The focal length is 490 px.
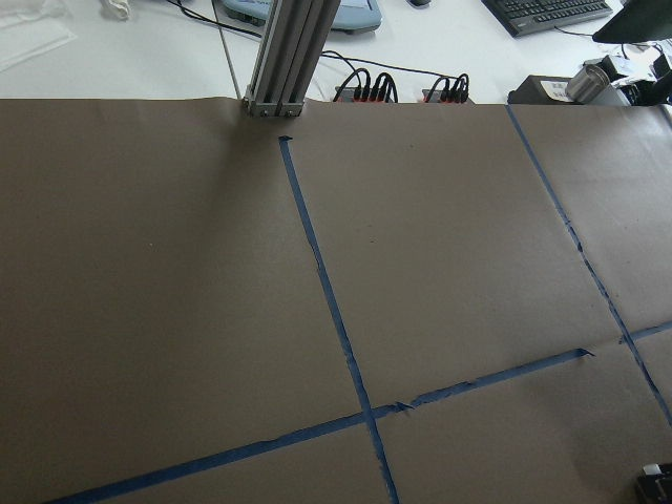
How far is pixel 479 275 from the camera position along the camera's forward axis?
2.003 ft

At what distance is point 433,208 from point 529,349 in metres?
0.209

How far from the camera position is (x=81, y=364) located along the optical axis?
417 mm

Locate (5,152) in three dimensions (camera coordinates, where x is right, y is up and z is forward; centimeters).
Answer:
(-32.6, 10.0, 47.8)

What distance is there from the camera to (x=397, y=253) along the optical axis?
0.583m

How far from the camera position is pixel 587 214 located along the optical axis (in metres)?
0.737

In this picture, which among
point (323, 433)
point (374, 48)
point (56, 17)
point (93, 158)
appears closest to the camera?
point (323, 433)

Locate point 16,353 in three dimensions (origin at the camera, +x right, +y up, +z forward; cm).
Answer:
(-26.6, -8.2, 40.4)

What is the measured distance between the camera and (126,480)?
390 mm

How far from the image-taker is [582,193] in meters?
0.755

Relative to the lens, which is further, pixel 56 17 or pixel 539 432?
pixel 56 17

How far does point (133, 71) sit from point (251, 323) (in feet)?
1.466

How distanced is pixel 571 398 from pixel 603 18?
115.6 cm

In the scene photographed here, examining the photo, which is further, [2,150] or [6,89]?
[6,89]

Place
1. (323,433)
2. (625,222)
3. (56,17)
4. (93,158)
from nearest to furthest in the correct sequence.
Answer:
(323,433) < (93,158) < (56,17) < (625,222)

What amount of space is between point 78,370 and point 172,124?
0.944 ft

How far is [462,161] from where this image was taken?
27.41 inches

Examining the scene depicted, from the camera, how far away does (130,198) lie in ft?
1.644

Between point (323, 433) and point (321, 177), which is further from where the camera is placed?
point (321, 177)

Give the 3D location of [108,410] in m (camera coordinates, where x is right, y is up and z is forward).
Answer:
(-0.191, -0.130, 0.408)

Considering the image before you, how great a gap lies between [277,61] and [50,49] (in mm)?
365

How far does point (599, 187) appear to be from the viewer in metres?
0.777

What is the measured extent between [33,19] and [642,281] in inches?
37.34
